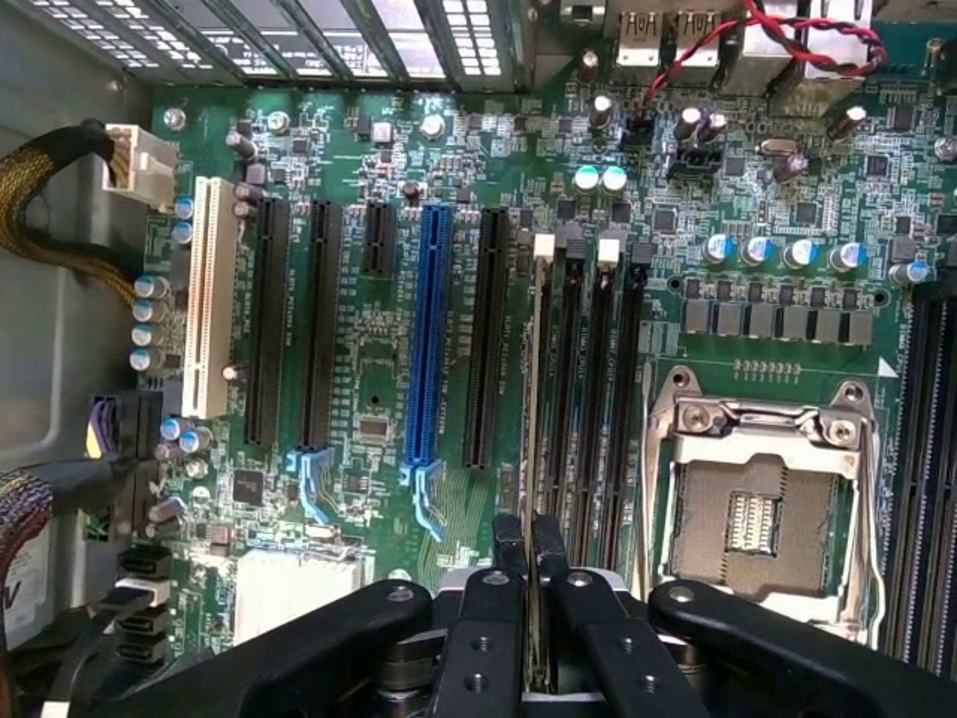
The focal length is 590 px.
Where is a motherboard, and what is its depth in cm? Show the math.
Position in the image: (429, 314)
Opposite edges: (138, 344), (911, 334)
Apparent span = √((911 - 138)² + (344 - 334)²) = 773 px
Real span ≈ 27.0 cm
Distance from the camera = focal length · real span / apparent span = 590 · 27.0 / 773 = 20.6 cm
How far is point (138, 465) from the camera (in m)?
0.21
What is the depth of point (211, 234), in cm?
20.5
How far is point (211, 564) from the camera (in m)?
0.23
